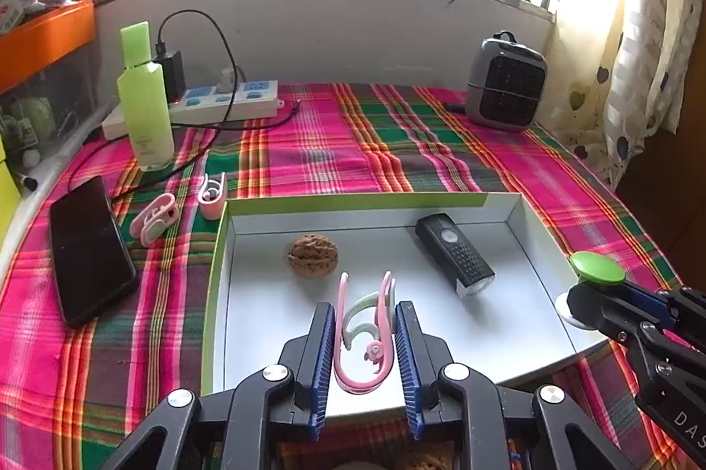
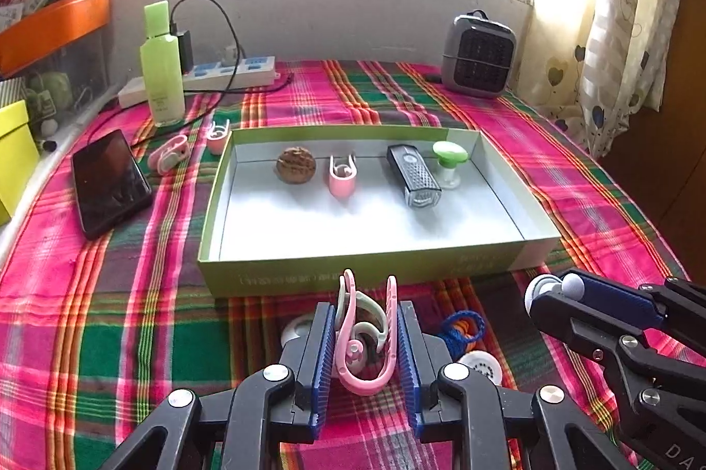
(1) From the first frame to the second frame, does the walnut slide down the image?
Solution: No.
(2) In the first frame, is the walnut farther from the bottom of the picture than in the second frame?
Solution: No.
